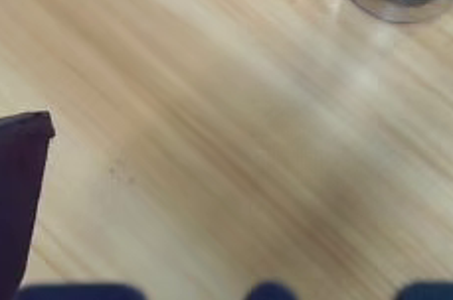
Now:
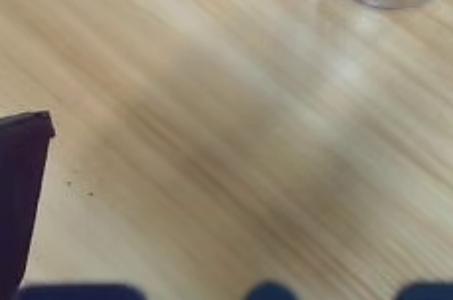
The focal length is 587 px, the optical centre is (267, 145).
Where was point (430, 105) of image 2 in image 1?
[439, 109]
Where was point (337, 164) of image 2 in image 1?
[353, 160]
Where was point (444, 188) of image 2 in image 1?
[451, 184]
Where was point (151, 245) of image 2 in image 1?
[183, 228]
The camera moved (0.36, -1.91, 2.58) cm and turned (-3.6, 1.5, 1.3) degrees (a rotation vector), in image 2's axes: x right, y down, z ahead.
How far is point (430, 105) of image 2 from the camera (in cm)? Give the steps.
In image 1: (439, 109)
Lens distortion: small
Corrected for the turn = (439, 109) rotated by (3.6, -1.5, -1.3) degrees = (422, 68)
Disparity in y = 68 − 105 = -37 px
Pixels from centre = 68 − 145 = -77 px
Depth = (focal length × move down − pixels from centre × move ahead) ÷ disparity = (587 × (-1.91) − (-77) × 2.58) ÷ (-37) = (-1121.17 − (-198.66)) ÷ (-37) = -922.51 ÷ (-37) = 24.9 cm
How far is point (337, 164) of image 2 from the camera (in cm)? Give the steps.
In image 1: (353, 160)
Lens distortion: small
Corrected for the turn = (353, 160) rotated by (3.6, -1.5, -1.3) degrees = (337, 121)
Disparity in y = 121 − 164 = -43 px
Pixels from centre = 121 − 145 = -24 px
Depth = (focal length × move down − pixels from centre × move ahead) ÷ disparity = (587 × (-1.91) − (-24) × 2.58) ÷ (-43) = (-1121.17 − (-61.92)) ÷ (-43) = -1059.25 ÷ (-43) = 24.6 cm
